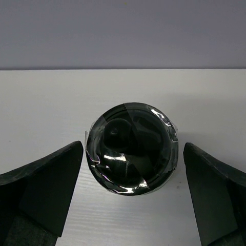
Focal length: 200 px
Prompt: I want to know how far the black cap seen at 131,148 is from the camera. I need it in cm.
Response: Estimated at 11.4cm.

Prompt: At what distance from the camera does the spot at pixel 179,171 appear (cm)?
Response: I'd estimate 21.6cm.

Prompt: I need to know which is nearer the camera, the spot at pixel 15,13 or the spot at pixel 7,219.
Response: The spot at pixel 7,219 is nearer.

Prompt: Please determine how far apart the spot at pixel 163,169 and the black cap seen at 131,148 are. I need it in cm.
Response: Roughly 2.1cm.

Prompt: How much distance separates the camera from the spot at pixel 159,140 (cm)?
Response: 11.4cm or so.

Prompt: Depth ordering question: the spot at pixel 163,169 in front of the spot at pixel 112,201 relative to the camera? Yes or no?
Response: yes

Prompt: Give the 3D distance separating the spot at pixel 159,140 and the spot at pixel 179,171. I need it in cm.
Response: Somewhere around 11.8cm.

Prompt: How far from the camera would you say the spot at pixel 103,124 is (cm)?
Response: The camera is 12.8cm from the spot at pixel 103,124.

